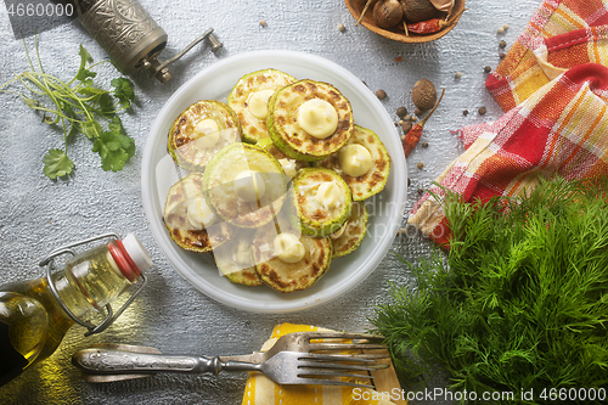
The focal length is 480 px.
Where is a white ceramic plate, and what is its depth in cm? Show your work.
Location: (377, 207)
Endpoints: (173, 95), (380, 280)
Span in the image = sqrt((380 - 173)**2 + (280 - 95)**2) = 278 px
Actual span ~ 18.8 cm
Distance = focal length * actual span / span in the image = 480 * 18.8 / 278 = 32.5 cm
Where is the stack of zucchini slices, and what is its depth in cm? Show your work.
Location: (274, 179)
Endpoints: (181, 247), (354, 123)
Span in the image = sqrt((354 - 181)**2 + (247 - 123)**2) = 213 px
Actual span ~ 13.5 cm
Distance = focal length * actual span / span in the image = 480 * 13.5 / 213 = 30.4 cm
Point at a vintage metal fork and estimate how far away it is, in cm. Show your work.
Location: (198, 365)
Endpoints: (72, 360), (376, 367)
Span in the image = sqrt((376 - 72)**2 + (367 - 360)**2) = 304 px
Actual span ~ 19.2 cm
Distance = focal length * actual span / span in the image = 480 * 19.2 / 304 = 30.3 cm
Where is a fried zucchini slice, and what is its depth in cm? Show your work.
Location: (293, 121)
Endpoints: (266, 118), (353, 122)
Span in the image = sqrt((353 - 266)**2 + (122 - 118)**2) = 87 px
Actual span ~ 5.4 cm
Distance = focal length * actual span / span in the image = 480 * 5.4 / 87 = 29.8 cm
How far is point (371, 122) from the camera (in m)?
0.337
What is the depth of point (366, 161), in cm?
31.0
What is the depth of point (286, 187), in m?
0.298
